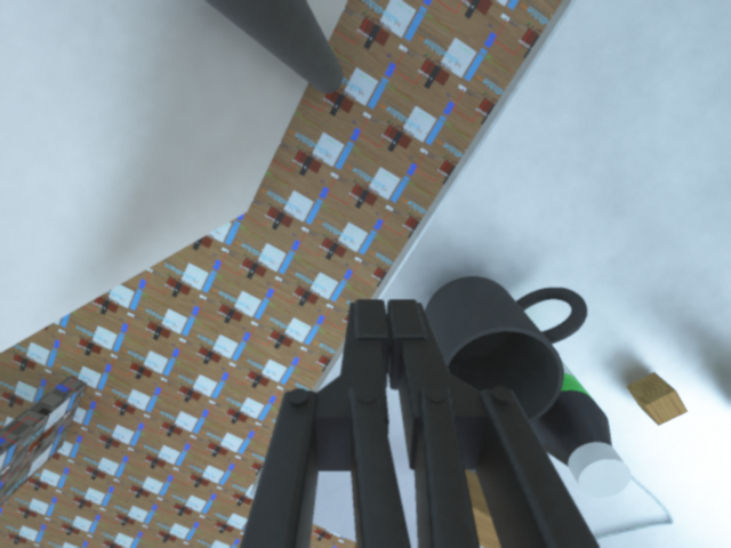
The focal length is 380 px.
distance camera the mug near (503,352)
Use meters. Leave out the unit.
0.328
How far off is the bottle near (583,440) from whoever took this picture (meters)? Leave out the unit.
0.237
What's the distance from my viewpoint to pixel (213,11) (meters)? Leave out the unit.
0.452
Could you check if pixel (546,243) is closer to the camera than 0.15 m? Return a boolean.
False
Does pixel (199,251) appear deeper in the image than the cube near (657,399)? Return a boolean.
True
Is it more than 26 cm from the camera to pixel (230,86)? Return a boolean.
True
